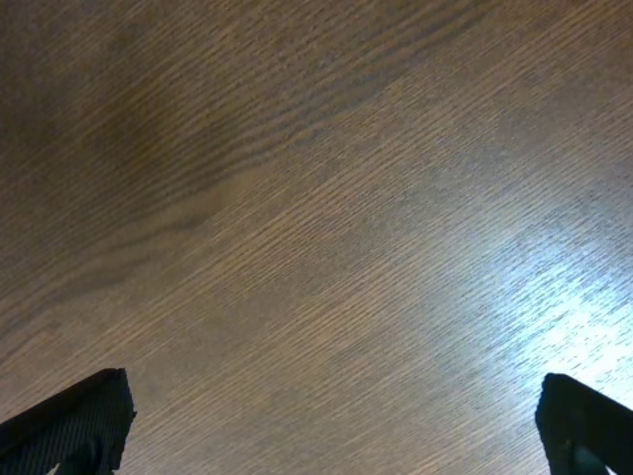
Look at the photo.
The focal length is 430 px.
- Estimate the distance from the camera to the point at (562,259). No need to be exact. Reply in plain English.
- The range from the camera to the point at (562,259) is 0.22 meters.
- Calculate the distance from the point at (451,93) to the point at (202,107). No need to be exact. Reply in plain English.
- The point at (451,93) and the point at (202,107) sit about 0.12 meters from each other.
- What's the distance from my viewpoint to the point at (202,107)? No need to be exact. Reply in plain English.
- The camera sees the point at (202,107) at a depth of 0.21 meters.
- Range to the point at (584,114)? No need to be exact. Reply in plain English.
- The depth at the point at (584,114) is 0.21 meters.
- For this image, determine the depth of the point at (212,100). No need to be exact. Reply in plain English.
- The z-distance from the camera to the point at (212,100) is 0.21 meters.
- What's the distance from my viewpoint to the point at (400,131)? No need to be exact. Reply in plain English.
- The camera is separated from the point at (400,131) by 0.21 meters.
